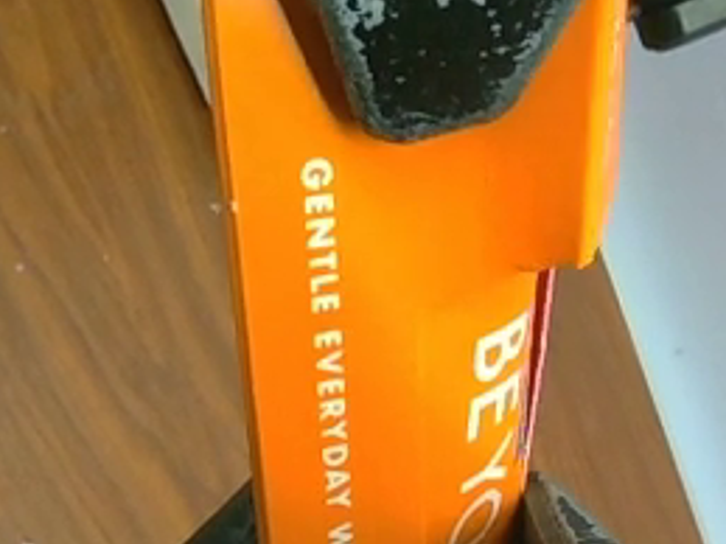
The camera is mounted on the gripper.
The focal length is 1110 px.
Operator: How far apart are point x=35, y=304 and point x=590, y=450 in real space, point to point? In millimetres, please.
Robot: Estimated: 369mm.
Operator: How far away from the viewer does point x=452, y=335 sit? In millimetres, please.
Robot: Roughly 103mm.
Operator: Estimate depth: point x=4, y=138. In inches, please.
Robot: Looks like 16.7in.
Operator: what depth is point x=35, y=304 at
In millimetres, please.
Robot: Roughly 421mm.
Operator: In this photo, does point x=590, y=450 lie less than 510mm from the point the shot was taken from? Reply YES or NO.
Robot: NO
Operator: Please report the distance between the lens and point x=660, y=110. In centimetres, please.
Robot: Approximately 67.8cm.
